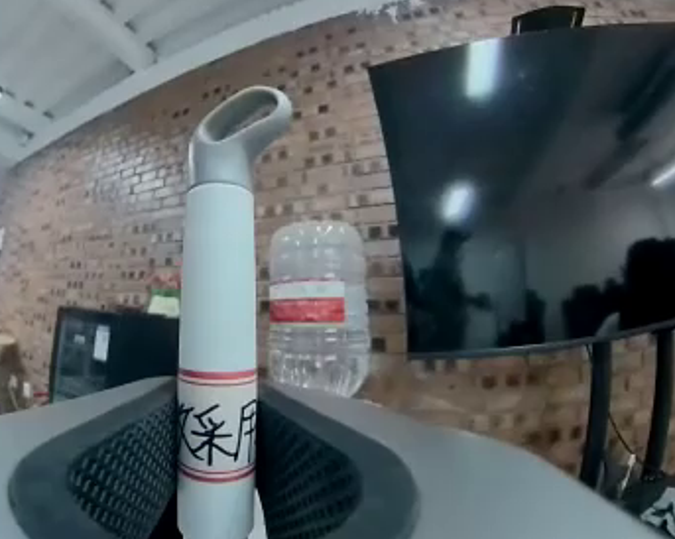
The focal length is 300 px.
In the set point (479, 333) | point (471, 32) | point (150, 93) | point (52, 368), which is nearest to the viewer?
point (479, 333)

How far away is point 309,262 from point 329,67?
1057mm

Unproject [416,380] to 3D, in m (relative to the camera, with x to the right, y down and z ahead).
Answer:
(0.268, 0.362, 1.019)

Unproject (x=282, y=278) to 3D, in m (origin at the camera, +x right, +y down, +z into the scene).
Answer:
(-0.139, 0.025, 0.768)

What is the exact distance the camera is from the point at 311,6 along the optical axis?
4.366 feet

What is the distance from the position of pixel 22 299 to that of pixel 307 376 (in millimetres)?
2418

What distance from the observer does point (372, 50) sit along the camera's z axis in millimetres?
1220

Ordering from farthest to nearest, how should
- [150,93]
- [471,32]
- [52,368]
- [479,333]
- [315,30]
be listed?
[150,93], [315,30], [471,32], [52,368], [479,333]

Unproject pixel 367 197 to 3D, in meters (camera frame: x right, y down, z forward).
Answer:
(0.117, -0.265, 1.132)

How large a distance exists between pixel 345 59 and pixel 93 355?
1.632 metres

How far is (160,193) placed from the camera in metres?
1.325

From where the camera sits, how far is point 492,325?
2.047 ft

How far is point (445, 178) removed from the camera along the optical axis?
0.675 meters

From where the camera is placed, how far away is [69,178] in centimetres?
153.9

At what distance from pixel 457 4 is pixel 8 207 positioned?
4061 mm

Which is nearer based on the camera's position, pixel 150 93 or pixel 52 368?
pixel 52 368

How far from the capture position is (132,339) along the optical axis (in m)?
0.805

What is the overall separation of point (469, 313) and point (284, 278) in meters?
0.427

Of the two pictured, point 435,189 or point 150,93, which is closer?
point 435,189

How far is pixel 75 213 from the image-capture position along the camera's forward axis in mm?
1455

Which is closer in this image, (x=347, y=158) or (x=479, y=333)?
(x=479, y=333)

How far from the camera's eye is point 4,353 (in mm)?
1415

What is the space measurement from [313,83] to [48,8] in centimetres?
202.1
